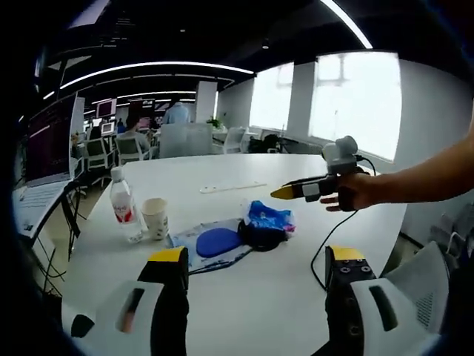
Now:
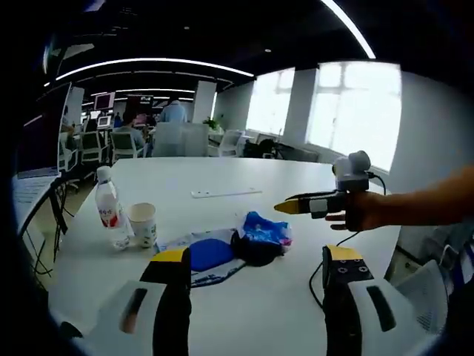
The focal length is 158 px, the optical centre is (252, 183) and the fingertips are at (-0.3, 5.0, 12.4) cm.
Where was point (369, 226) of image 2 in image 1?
[361, 206]
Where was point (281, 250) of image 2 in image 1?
[284, 235]
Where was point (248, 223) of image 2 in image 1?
[253, 211]
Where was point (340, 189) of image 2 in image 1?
[330, 173]
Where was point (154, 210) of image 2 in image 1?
[166, 203]
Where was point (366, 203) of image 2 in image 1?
[355, 184]
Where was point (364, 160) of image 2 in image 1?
[351, 144]
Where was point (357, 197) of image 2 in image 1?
[346, 179]
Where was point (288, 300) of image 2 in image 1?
[291, 281]
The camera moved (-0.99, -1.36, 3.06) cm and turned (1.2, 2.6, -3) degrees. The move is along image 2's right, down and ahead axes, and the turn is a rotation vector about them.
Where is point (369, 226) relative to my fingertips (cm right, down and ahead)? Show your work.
Match in image 1: (361, 206)
Lens distortion: too large to triangulate
Depth ≈ 21.8 cm
Right of the camera ≈ 21.3 cm
Down from the camera ≈ 7.8 cm
Offset = (right, down, depth) - fingertips = (21.3, 7.8, 21.8) - (-0.3, 5.0, 12.4) = (21.6, 2.8, 9.4) cm
Between the fingers? no
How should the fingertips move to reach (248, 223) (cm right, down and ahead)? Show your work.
Match in image 1: (253, 211)
Lens distortion: small
Without the rotation = (253, 211) rotated by (-1.2, -2.6, 3) degrees = (244, 214)
Disparity in y = 214 - 223 = -9 px, too small to triangulate
Depth ≈ 34.4 cm
Right of the camera ≈ -0.7 cm
Down from the camera ≈ 8.9 cm
Offset = (right, down, depth) - fingertips = (-0.7, 8.9, 34.4) - (-0.3, 5.0, 12.4) = (-0.4, 3.9, 22.0) cm
Between the fingers? no
